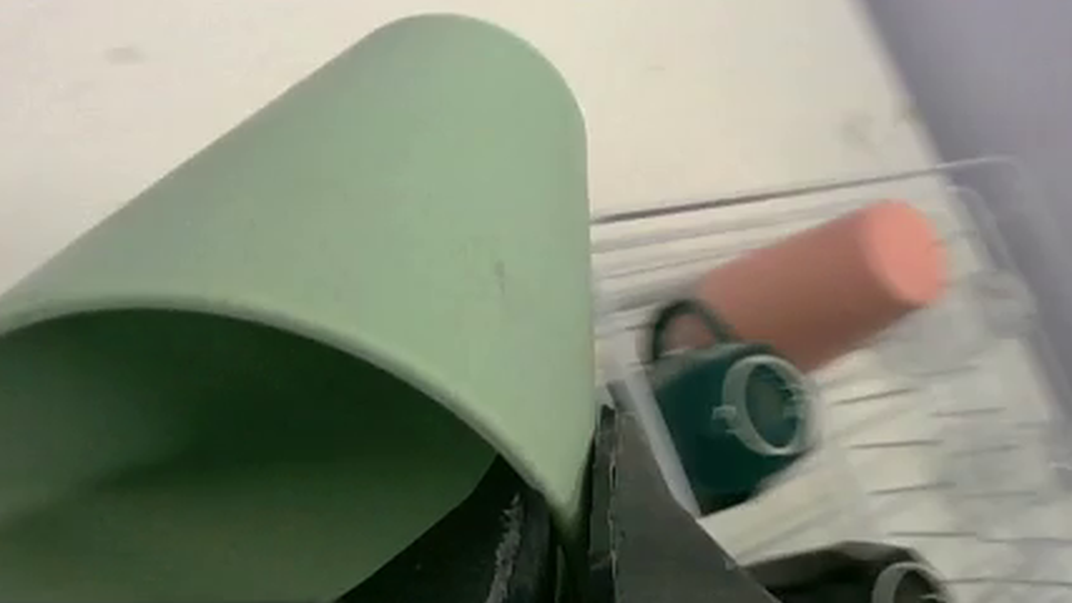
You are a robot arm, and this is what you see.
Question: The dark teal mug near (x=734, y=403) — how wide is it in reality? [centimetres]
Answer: 6.5 cm wide.

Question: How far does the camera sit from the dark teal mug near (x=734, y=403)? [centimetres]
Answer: Depth: 43.2 cm.

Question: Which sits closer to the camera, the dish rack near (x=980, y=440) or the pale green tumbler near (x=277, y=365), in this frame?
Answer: The pale green tumbler is the nearer one.

